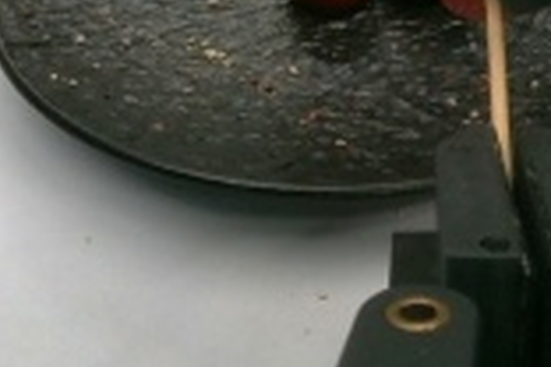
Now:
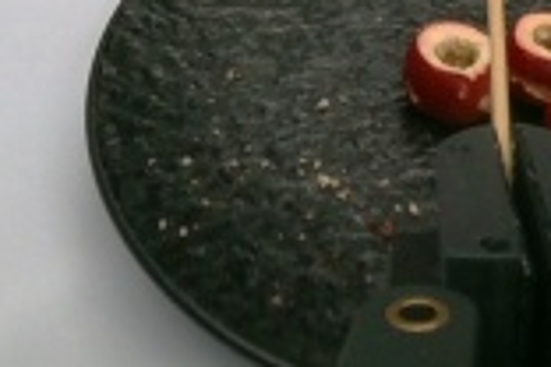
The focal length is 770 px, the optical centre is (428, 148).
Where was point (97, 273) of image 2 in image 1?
[2, 142]
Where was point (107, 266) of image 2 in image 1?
[12, 137]
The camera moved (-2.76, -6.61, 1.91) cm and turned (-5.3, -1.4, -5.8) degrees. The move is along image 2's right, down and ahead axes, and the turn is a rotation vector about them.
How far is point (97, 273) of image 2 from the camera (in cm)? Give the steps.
Same point in image 1: (2, 142)
Lens distortion: small
Corrected for the turn = (2, 142) rotated by (5.3, 1.4, 5.8) degrees = (29, 29)
Parallax in y = 29 − 273 = -244 px
Pixels from centre = 29 − 148 = -119 px
Depth = (focal length × move down − pixels from centre × move ahead) ÷ parallax = (770 × (-6.61) − (-119) × 1.91) ÷ (-244) = (-5089.7 − (-227.29)) ÷ (-244) = -4862.41 ÷ (-244) = 19.9 cm
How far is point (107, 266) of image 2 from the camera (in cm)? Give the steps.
Same point in image 1: (12, 137)
Lens distortion: small
Corrected for the turn = (12, 137) rotated by (5.3, 1.4, 5.8) degrees = (40, 25)
Parallax in y = 25 − 266 = -241 px
Pixels from centre = 25 − 148 = -123 px
Depth = (focal length × move down − pixels from centre × move ahead) ÷ parallax = (770 × (-6.61) − (-123) × 1.91) ÷ (-241) = (-5089.7 − (-234.93)) ÷ (-241) = -4854.77 ÷ (-241) = 20.1 cm
